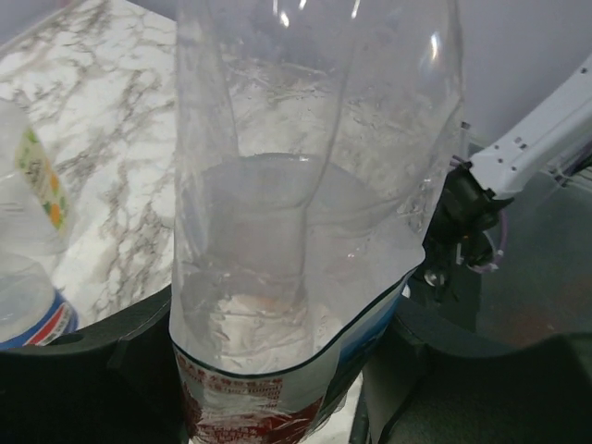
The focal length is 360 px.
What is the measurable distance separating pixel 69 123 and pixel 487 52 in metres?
0.711

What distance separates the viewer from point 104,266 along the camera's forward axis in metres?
0.450

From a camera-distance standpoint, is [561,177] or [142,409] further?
[561,177]

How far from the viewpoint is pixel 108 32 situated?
670 millimetres

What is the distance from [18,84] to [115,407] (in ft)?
2.264

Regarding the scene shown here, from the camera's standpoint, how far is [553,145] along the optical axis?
1.296 feet

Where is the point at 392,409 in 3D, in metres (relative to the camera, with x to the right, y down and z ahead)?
(0.021, 0.042, 0.082)

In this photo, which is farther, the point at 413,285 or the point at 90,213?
the point at 413,285

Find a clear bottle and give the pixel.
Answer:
(305, 185)

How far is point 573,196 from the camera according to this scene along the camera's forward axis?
2.391 feet

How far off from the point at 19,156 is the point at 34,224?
0.086 metres

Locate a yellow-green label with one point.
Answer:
(37,176)

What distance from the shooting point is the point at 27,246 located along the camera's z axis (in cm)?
41.9

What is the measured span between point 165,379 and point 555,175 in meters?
0.873

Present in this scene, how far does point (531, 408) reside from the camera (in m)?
0.039

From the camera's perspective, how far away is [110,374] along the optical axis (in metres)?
0.064

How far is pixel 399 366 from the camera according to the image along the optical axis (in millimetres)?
77

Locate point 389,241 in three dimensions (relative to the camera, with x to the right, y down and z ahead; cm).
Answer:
(1.7, 0.3, 6.7)

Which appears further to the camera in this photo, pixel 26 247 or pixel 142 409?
pixel 26 247
